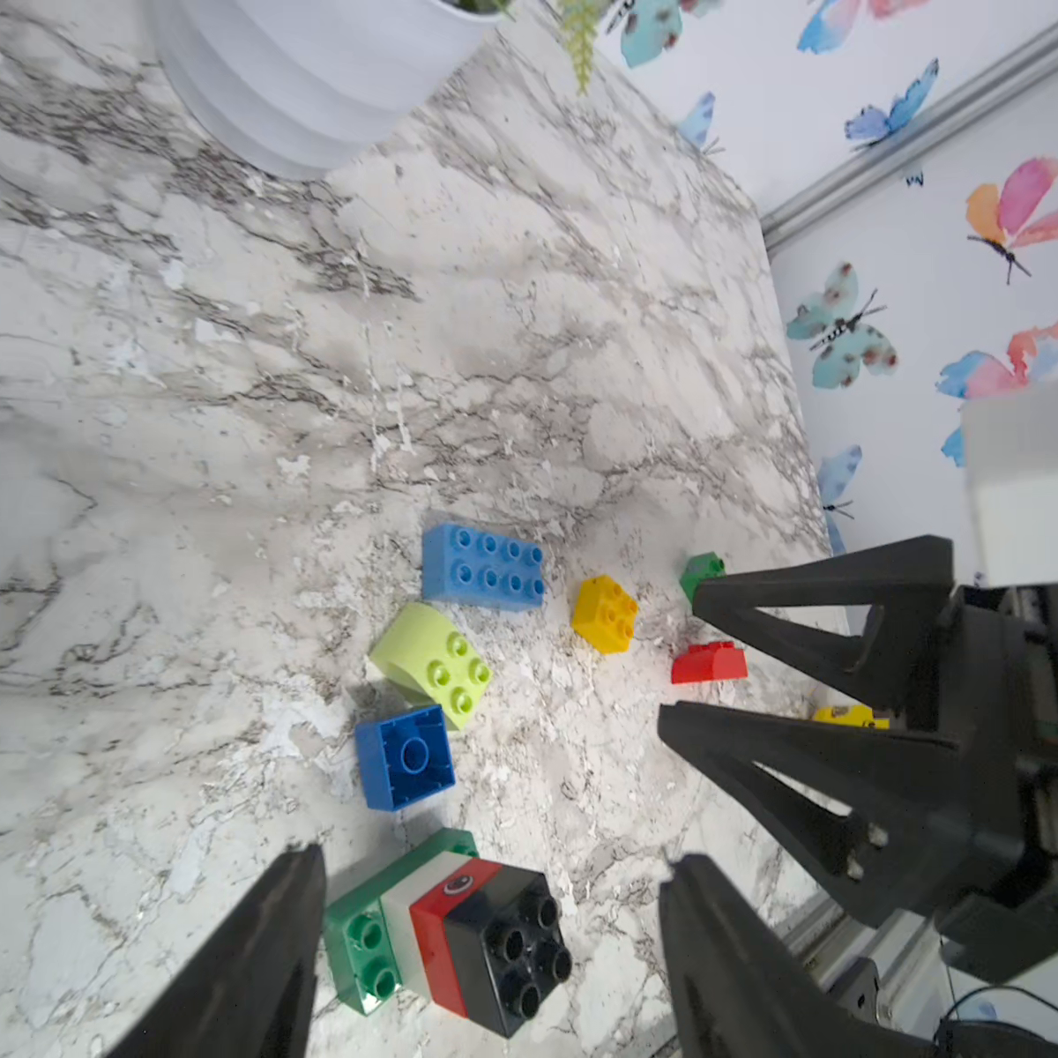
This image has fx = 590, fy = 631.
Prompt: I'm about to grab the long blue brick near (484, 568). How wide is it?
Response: 3.5 centimetres

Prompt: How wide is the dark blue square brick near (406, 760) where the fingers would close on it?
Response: 3.8 centimetres

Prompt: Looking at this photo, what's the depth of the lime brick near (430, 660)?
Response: 25.9 centimetres

